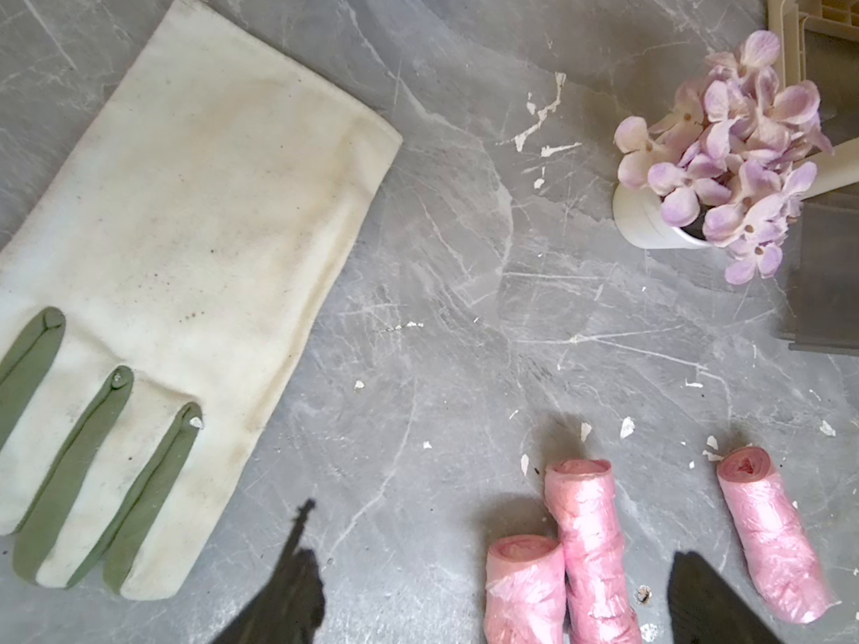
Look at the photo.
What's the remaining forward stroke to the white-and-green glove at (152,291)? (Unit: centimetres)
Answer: 14.5 centimetres forward.
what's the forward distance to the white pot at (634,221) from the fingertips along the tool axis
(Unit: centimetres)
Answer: It's 21.8 centimetres.
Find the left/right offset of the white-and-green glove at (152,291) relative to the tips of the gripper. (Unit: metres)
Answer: 0.162 metres left to line up with the white-and-green glove at (152,291).
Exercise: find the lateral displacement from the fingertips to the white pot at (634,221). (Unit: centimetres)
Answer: My estimate is 8.8 centimetres right.
